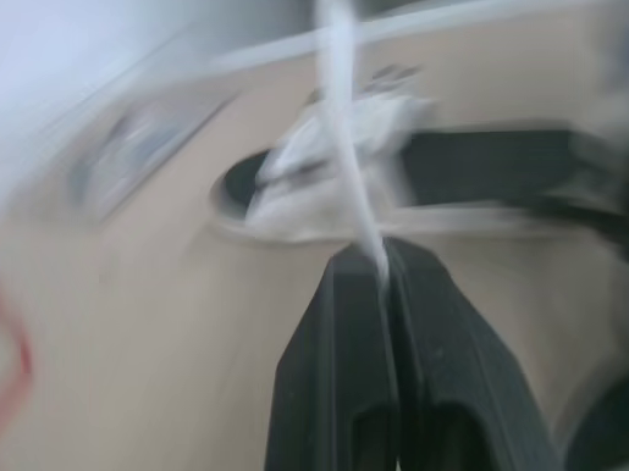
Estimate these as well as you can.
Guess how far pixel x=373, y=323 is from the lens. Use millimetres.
64 millimetres from the camera.
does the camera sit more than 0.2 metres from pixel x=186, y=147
Yes.
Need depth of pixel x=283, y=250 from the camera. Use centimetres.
It's roughly 29.6 centimetres from the lens.
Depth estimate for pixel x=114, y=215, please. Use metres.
Approximately 0.433 metres.
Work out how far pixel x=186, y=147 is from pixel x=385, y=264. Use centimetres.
Somewhere around 44.1 centimetres.
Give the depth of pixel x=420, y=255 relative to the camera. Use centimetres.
8.2 centimetres, roughly.
